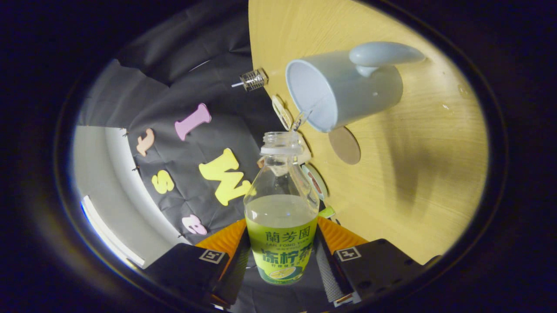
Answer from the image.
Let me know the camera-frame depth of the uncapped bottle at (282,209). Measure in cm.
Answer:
9.3
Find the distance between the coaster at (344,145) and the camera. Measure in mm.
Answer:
280
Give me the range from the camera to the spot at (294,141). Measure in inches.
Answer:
4.3
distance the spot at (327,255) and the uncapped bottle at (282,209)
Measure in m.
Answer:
0.051
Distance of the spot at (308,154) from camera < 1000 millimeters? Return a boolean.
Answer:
True
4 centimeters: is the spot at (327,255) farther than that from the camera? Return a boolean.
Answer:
True
